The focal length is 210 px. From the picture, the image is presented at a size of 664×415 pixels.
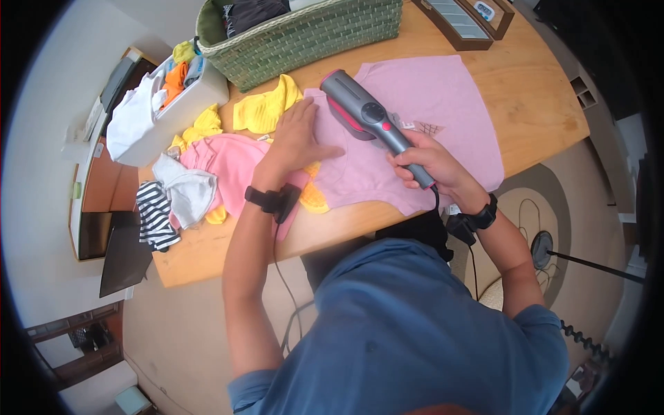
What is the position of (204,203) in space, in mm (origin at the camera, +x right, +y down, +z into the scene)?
(-261, -13, 397)

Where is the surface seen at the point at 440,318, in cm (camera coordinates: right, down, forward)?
(13.6, 13.2, 20.6)

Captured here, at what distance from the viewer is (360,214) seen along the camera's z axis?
0.388 meters

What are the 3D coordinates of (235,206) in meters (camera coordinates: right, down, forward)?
(-0.183, -0.005, 0.400)

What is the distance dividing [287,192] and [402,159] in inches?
7.44

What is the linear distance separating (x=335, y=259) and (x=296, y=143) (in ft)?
1.165

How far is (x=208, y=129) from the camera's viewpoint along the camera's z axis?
0.408 meters

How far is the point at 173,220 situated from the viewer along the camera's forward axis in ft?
1.333

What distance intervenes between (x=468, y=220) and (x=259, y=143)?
1.344 feet

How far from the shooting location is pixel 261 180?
0.316 meters

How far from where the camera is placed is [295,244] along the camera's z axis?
40.2 cm

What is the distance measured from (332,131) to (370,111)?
0.356 ft

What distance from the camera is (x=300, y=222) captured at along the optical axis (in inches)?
15.64

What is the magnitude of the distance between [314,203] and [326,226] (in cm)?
4.8

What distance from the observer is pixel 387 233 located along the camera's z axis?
2.196 ft

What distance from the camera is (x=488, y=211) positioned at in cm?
27.1

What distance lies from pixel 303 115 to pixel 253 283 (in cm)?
30.2

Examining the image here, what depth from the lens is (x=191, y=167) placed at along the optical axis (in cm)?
39.1
